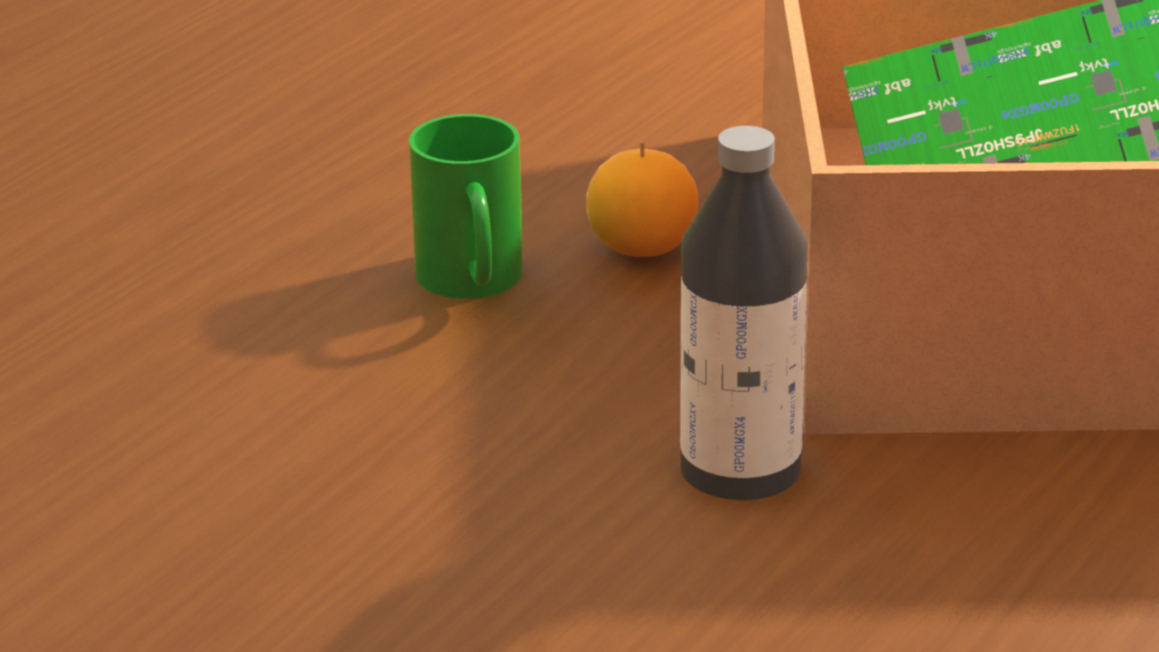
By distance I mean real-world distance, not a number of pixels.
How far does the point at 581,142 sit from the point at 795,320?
0.464 metres

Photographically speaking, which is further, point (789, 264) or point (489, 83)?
point (489, 83)

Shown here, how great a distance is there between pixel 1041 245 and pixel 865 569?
0.699 feet

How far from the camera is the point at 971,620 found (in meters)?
1.562

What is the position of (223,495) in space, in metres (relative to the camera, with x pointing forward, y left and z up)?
(1.675, 0.201, -0.095)

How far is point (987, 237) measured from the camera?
1658 mm

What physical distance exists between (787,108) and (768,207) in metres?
0.239

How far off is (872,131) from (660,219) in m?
0.145

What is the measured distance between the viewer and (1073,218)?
1652mm

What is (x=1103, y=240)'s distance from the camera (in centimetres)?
166.0

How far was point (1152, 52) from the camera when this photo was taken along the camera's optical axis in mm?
1817

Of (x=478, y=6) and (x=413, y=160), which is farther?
(x=478, y=6)

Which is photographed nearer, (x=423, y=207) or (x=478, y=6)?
(x=423, y=207)

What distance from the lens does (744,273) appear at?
1591mm

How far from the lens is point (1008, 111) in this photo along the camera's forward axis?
1820 millimetres

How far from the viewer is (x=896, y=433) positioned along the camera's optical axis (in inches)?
67.81

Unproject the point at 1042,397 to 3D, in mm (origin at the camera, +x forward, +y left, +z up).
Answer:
(1711, -267, -41)
